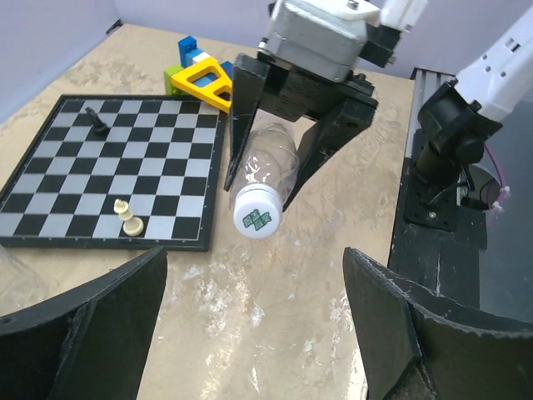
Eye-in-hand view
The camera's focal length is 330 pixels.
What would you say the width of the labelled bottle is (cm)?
about 4.1 cm

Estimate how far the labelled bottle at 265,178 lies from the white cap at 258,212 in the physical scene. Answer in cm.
about 3.3 cm

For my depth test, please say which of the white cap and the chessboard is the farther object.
the chessboard

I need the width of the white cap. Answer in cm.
about 2.9 cm

